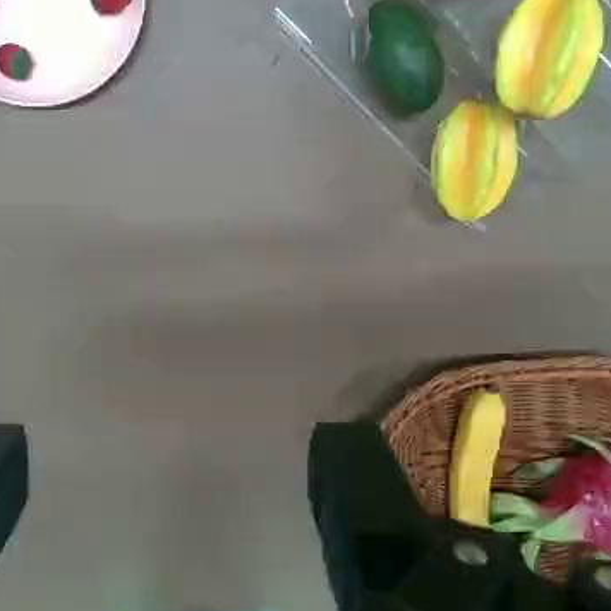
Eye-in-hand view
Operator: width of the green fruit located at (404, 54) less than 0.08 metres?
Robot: Yes.
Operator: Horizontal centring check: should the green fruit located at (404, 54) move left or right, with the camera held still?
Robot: Left.
